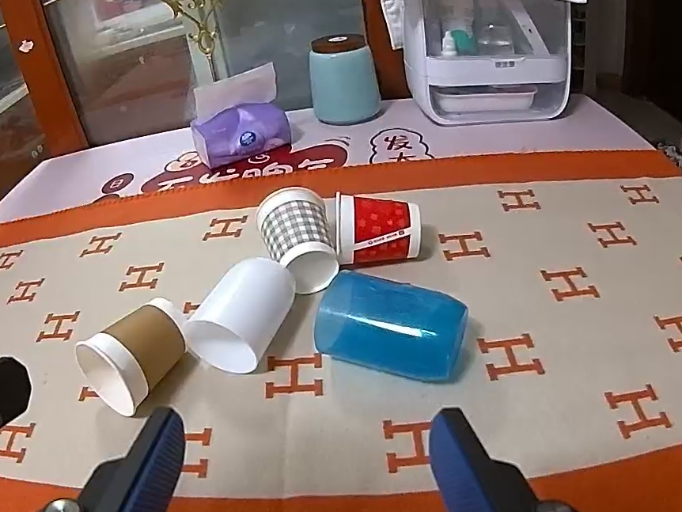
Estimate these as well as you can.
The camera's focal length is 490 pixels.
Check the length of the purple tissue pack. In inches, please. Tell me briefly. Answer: About 5.7 inches, I think.
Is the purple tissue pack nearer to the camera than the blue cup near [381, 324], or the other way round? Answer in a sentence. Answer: The blue cup is the nearer one.
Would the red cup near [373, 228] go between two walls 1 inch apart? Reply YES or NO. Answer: NO.
